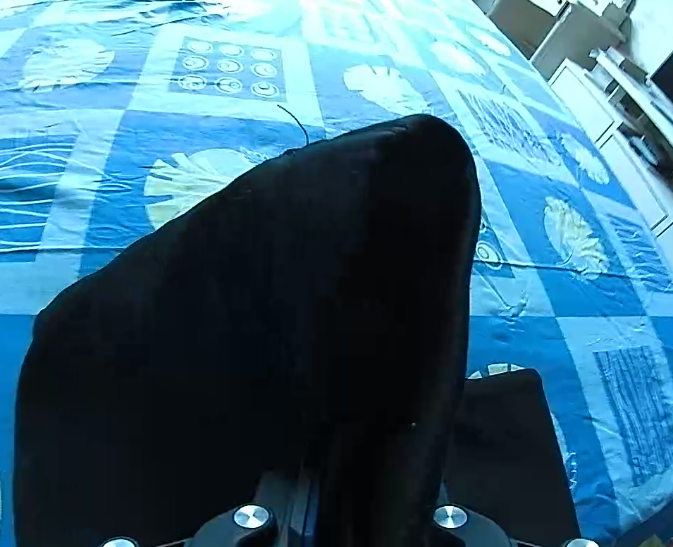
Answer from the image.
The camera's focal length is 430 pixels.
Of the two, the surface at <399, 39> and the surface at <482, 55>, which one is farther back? The surface at <482, 55>.
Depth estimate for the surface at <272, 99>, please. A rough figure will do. Approximately 0.5 meters.
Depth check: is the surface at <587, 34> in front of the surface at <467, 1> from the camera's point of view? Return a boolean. False
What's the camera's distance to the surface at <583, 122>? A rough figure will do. Approximately 1.7 meters.
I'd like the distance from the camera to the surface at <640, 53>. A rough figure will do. Approximately 1.7 meters.
